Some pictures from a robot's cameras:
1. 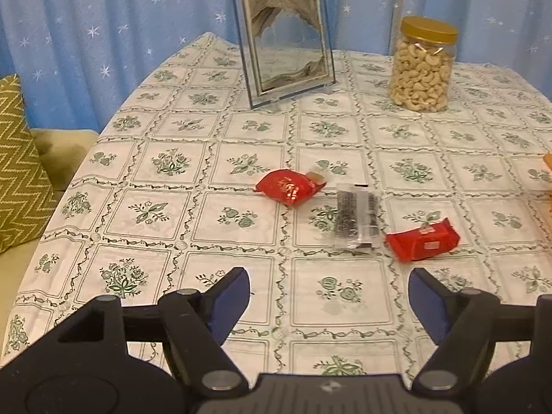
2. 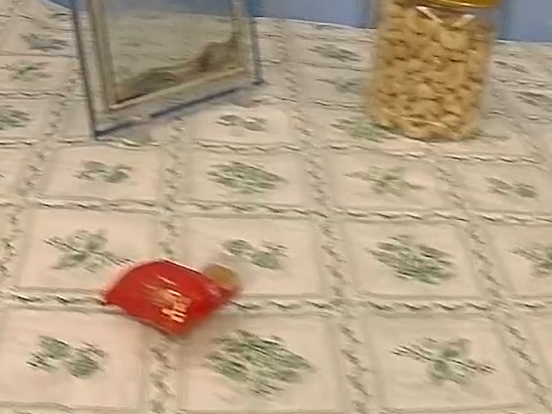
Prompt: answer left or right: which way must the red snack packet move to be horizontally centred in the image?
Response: right

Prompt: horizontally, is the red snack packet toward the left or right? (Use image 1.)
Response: right

